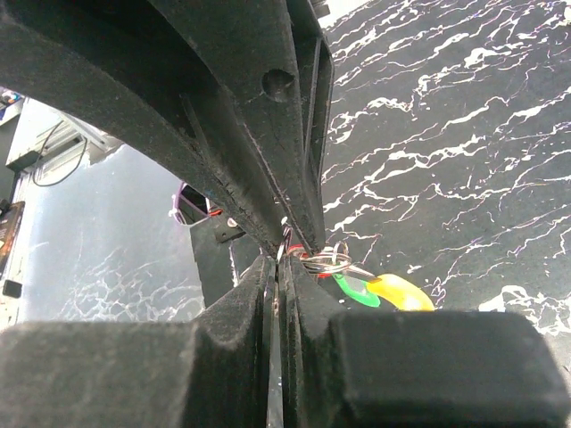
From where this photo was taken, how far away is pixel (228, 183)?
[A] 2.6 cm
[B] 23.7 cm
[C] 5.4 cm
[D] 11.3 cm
[D]
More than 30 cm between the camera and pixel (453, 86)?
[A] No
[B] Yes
[B]
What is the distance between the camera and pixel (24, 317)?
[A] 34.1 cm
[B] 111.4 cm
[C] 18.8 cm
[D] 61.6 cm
[D]
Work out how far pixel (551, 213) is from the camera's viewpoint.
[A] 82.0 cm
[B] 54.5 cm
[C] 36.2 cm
[C]
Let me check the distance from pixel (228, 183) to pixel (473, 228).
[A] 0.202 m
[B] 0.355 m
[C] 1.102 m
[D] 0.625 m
[B]
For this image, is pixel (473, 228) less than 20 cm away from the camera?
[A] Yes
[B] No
[B]
